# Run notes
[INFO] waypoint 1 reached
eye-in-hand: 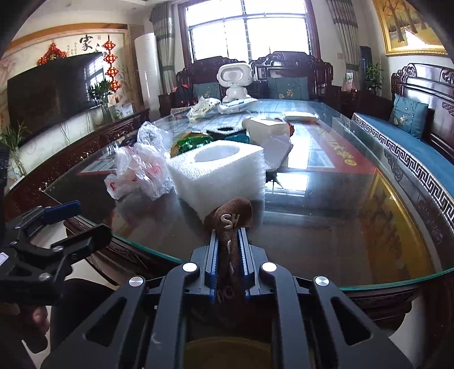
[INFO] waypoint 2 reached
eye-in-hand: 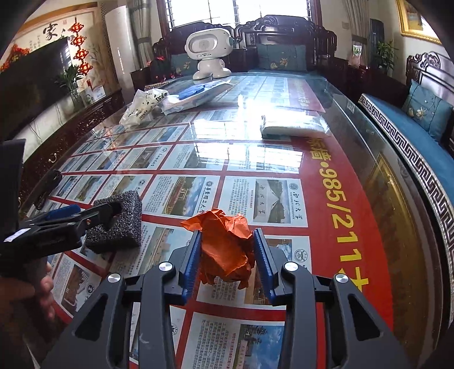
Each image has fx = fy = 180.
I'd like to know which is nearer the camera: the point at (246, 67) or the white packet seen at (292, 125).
The white packet seen at (292, 125)
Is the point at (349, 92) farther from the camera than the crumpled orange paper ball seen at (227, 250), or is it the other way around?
The point at (349, 92)
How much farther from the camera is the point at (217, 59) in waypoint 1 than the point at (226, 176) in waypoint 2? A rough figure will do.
1689 millimeters
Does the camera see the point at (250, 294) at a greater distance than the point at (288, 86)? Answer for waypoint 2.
Nope
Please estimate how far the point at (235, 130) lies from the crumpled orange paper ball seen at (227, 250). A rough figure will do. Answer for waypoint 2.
251 millimeters
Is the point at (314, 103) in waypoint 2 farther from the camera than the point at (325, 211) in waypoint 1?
Yep
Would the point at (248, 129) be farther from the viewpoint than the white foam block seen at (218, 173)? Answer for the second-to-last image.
Yep
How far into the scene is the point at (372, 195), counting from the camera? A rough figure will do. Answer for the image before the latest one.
173 millimeters
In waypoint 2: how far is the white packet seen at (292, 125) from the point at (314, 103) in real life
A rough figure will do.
244 millimeters
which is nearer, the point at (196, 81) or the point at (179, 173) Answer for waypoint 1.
The point at (179, 173)
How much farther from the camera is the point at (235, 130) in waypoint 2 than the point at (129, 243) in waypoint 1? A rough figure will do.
155 millimeters
